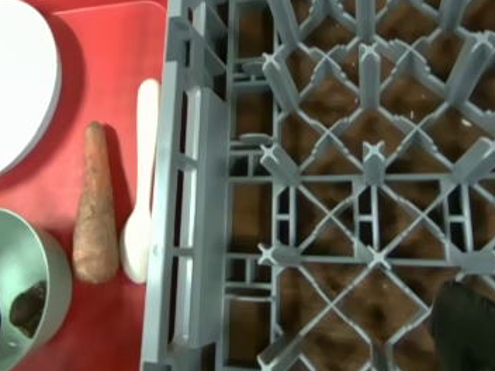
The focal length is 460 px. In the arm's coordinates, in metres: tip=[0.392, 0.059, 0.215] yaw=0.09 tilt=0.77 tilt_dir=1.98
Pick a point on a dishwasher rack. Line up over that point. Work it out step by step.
Dishwasher rack: pixel (404, 94)
Going straight down, the gripper lands at: (312, 283)
Offset right in the picture ≈ 0.066 m
Offset up in the picture ≈ 0.123 m
Picture right, in the arm's axes = (cos(yaw), sin(yaw)) = (cos(0.09), sin(0.09)) = (0.996, 0.090)
Picture up, in the arm's axes = (-sin(yaw), cos(yaw)) = (-0.090, 0.996)
Move = offset right · picture right + offset up · picture up = 0.066 · (0.996, 0.090) + 0.123 · (-0.090, 0.996) = (0.055, 0.128) m
Goal = tip + move = (0.392, 0.059) + (0.055, 0.128) = (0.447, 0.187) m
Length of the move = √(0.055² + 0.128²) = 0.139 m
Already lined up (within 0.02 m)? 0.139 ≥ 0.02, so no
